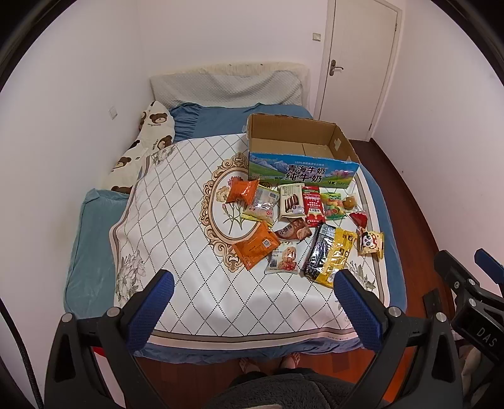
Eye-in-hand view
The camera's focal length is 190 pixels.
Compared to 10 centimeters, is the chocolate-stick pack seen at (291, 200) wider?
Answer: No
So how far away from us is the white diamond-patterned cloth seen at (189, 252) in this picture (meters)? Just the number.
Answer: 0.355
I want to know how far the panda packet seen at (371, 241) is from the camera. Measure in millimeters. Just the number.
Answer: 364
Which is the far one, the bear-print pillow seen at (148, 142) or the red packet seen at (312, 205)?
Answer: bear-print pillow
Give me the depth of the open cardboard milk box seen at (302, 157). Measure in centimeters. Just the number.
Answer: 37.9
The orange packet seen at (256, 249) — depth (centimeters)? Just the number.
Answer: 35.2
